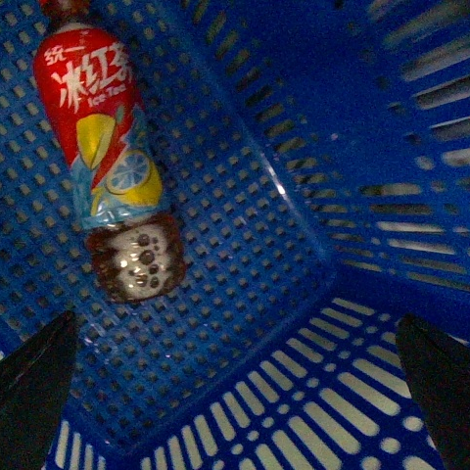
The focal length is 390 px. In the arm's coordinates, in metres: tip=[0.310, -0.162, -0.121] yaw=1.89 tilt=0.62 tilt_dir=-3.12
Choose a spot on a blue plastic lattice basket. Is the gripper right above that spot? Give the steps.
Blue plastic lattice basket: at (437, 146)
Going straight down, the gripper lands at: (161, 287)
Error right in the image ≈ 0.123 m
Error up in the image ≈ 0.076 m
Image right, in the arm's axes = (cos(yaw), sin(yaw)) = (cos(1.89), sin(1.89)) = (-0.314, 0.949)
Image up, in the arm's axes = (-sin(yaw), cos(yaw)) = (-0.949, -0.314)
Move = error right × image right + error up × image up = 0.123 × (-0.314, 0.949) + 0.076 × (-0.949, -0.314) = (-0.111, 0.093) m
Goal = tip + move = (0.310, -0.162) + (-0.111, 0.093) = (0.199, -0.069) m
Distance to move = √((-0.111)² + 0.093²) = 0.145 m
Lined up (within 0.02 m)? 0.145 ≥ 0.02, so no
